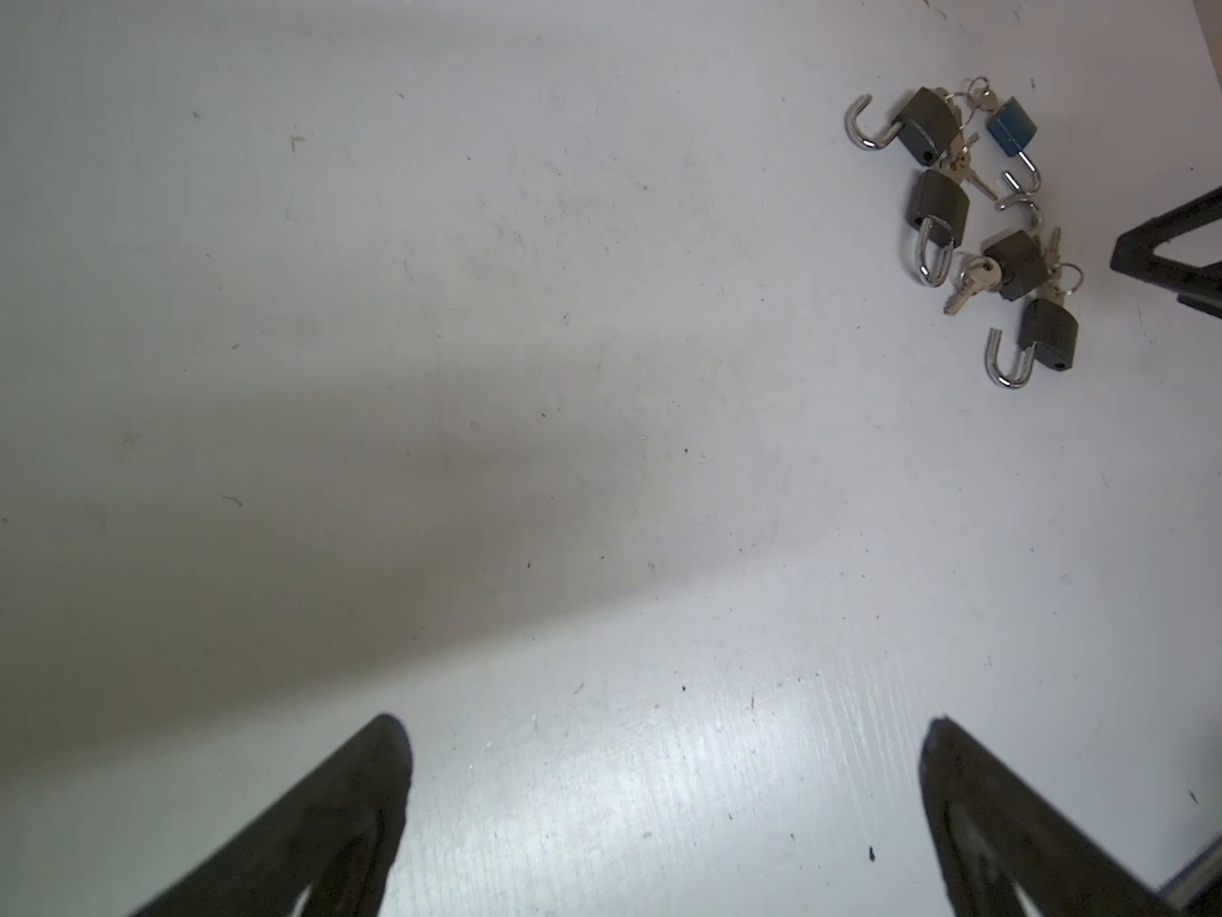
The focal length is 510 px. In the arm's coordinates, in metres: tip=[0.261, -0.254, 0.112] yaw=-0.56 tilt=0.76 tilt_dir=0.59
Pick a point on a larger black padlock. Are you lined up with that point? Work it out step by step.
Larger black padlock: at (935, 215)
Spot straight below the gripper: (560, 667)
Error right in the picture ≈ 0.183 m
Error up in the picture ≈ 0.205 m
Picture right, in the arm's axes = (cos(yaw), sin(yaw)) = (cos(-0.56), sin(-0.56)) = (0.847, -0.531)
Picture up, in the arm's axes = (-sin(yaw), cos(yaw)) = (0.531, 0.847)
Move = error right · picture right + error up · picture up = 0.183 · (0.847, -0.531) + 0.205 · (0.531, 0.847) = (0.264, 0.076) m
Target = tip + move = (0.261, -0.254) + (0.264, 0.076) = (0.525, -0.178) m
Distance to move = √(0.264² + 0.076²) = 0.275 m
Lined up (within 0.02 m)? 0.275 ≥ 0.02, so no
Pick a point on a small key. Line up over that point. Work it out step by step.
Small key: at (981, 272)
Spot straight below the gripper: (560, 667)
Error right in the picture ≈ 0.217 m
Error up in the picture ≈ 0.182 m
Picture right, in the arm's axes = (cos(yaw), sin(yaw)) = (cos(-0.56), sin(-0.56)) = (0.847, -0.531)
Picture up, in the arm's axes = (-sin(yaw), cos(yaw)) = (0.531, 0.847)
Move = error right · picture right + error up · picture up = 0.217 · (0.847, -0.531) + 0.182 · (0.531, 0.847) = (0.280, 0.039) m
Target = tip + move = (0.261, -0.254) + (0.280, 0.039) = (0.541, -0.215) m
Distance to move = √(0.280² + 0.039²) = 0.283 m
Already lined up (within 0.02 m)? 0.283 ≥ 0.02, so no
